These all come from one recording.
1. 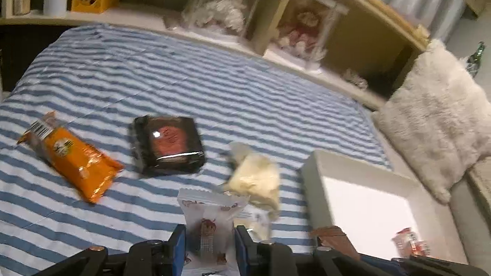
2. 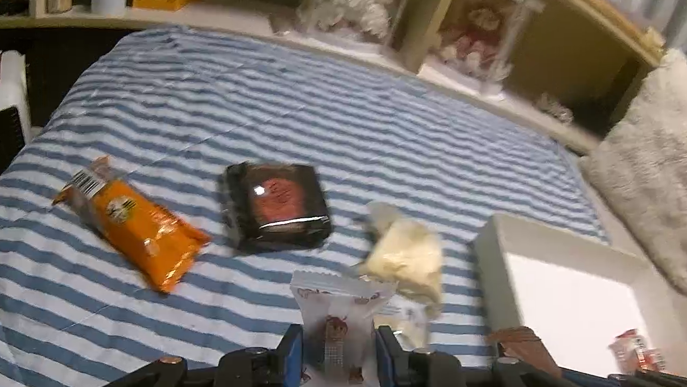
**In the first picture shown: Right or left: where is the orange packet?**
Left.

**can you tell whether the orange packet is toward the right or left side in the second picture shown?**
Left.

